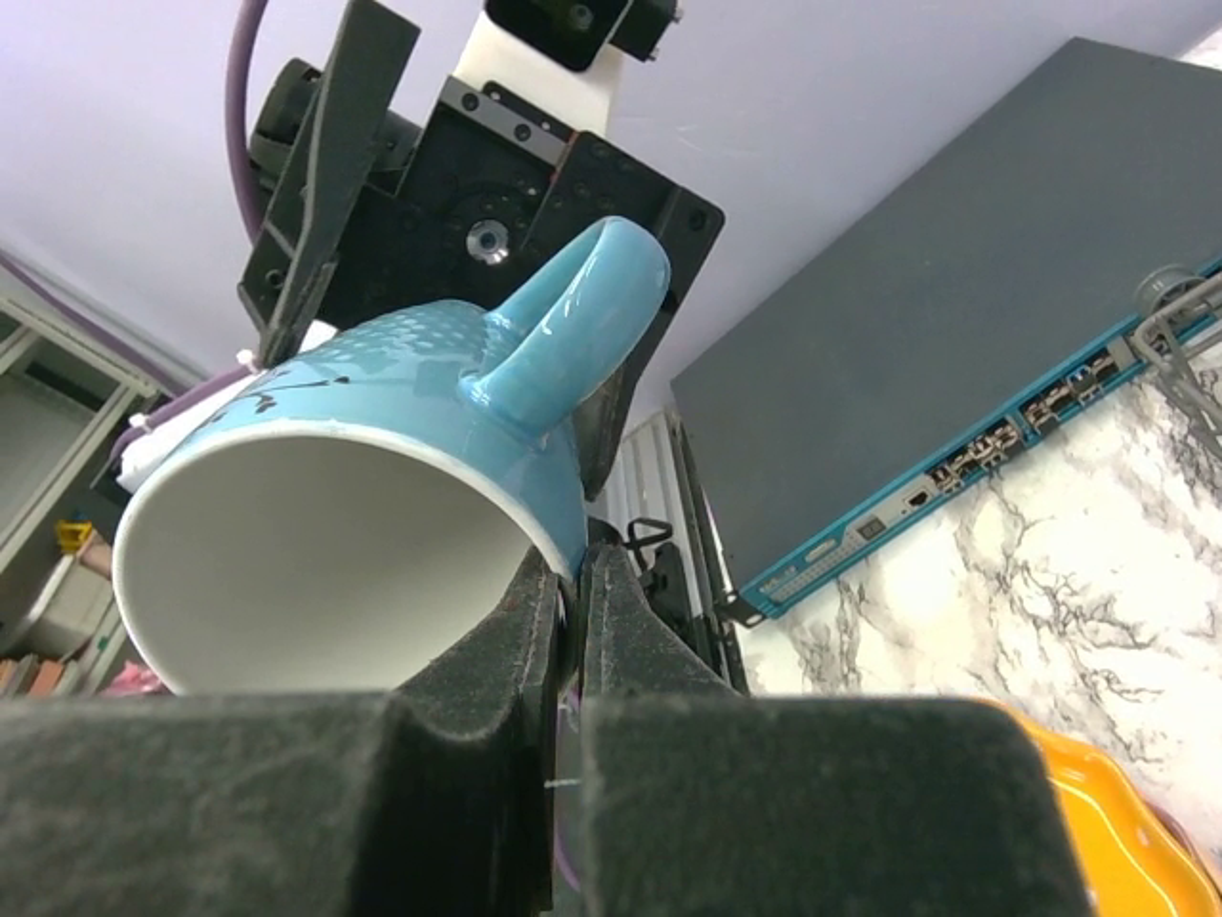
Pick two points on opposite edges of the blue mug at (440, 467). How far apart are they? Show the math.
Physical span ≈ 9.9 cm
Endpoints: (135, 639), (614, 369)
Span in the image = sqrt((614 - 135)^2 + (639 - 369)^2) = 550 px
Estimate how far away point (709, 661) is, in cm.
56.8
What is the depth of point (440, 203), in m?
0.266
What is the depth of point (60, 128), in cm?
60.5
